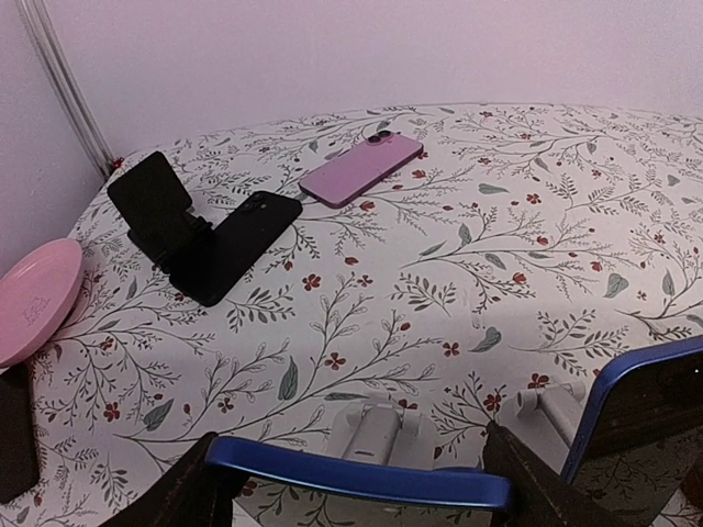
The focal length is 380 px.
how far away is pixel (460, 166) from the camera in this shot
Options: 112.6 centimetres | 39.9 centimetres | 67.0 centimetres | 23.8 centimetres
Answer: 39.9 centimetres
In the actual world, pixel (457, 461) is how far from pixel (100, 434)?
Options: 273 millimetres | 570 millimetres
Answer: 273 millimetres
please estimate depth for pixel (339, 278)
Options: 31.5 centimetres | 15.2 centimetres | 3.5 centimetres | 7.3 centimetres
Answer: 31.5 centimetres
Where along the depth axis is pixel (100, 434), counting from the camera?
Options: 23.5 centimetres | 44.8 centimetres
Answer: 23.5 centimetres
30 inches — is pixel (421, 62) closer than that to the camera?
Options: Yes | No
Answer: Yes
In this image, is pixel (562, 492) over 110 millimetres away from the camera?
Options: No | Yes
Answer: No
